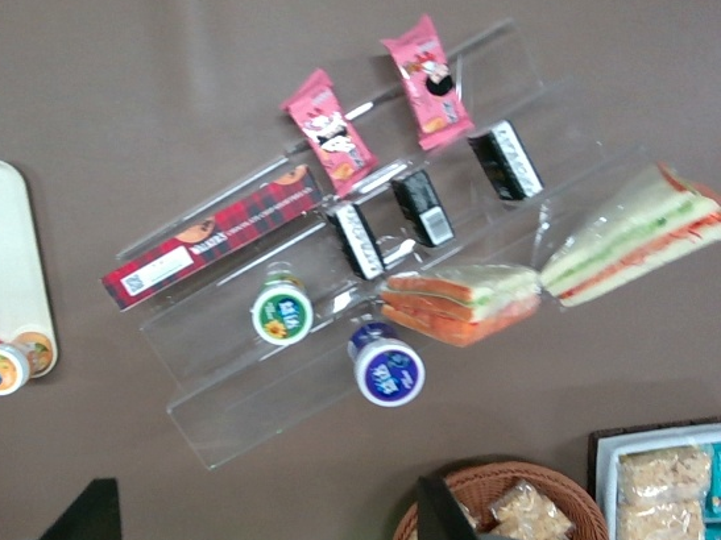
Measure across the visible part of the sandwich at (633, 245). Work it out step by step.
Real size ≈ 7.0 cm
Edge pixels: (611, 199), (646, 273)
Size in pixels = √((646 - 611)² + (273 - 199)²) = 82 px
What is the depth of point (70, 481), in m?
0.678
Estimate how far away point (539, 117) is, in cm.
59.7
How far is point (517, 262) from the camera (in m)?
0.634
